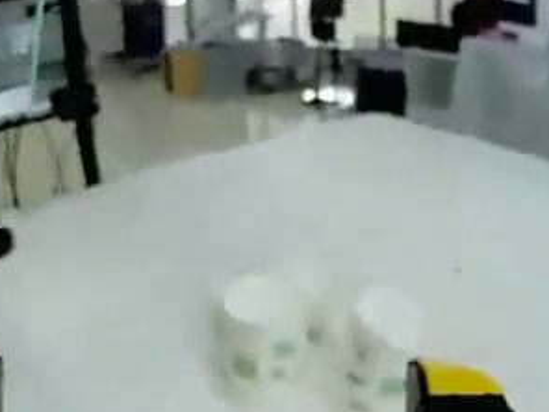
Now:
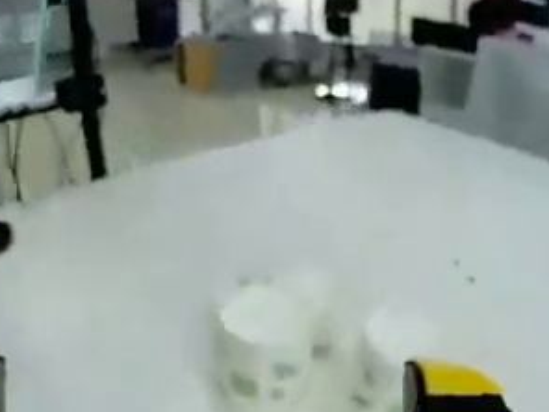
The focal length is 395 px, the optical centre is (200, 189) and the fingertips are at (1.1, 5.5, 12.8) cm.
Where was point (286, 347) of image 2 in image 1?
[284, 332]
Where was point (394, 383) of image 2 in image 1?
[386, 359]
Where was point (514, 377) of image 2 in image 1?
[506, 361]
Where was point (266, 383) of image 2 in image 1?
[266, 363]
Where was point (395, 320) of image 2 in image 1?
[385, 302]
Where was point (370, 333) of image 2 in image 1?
[361, 314]
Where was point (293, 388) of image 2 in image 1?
[292, 369]
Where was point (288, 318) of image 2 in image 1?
[284, 302]
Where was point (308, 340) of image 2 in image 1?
[304, 325]
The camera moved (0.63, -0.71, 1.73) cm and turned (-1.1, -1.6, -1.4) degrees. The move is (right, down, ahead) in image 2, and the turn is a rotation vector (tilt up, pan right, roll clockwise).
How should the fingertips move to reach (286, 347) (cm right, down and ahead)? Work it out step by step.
Same point in image 1: (284, 332)
Lens distortion: too large to triangulate
Depth ≈ 19.4 cm
Right of the camera ≈ 4.6 cm
Down from the camera ≈ 8.4 cm
Offset = (right, down, depth) − fingertips = (4.6, 8.4, 19.4) − (1.1, 5.5, 12.8) = (3.5, 2.9, 6.6) cm
Is that point where the fingertips would close? no
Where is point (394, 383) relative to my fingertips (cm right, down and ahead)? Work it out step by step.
Same point in image 1: (386, 359)
Lens distortion: too large to triangulate
Depth ≈ 17.0 cm
Right of the camera ≈ 10.1 cm
Down from the camera ≈ 10.1 cm
Offset = (right, down, depth) − fingertips = (10.1, 10.1, 17.0) − (1.1, 5.5, 12.8) = (9.0, 4.6, 4.2) cm
Is that point where the fingertips would close? no
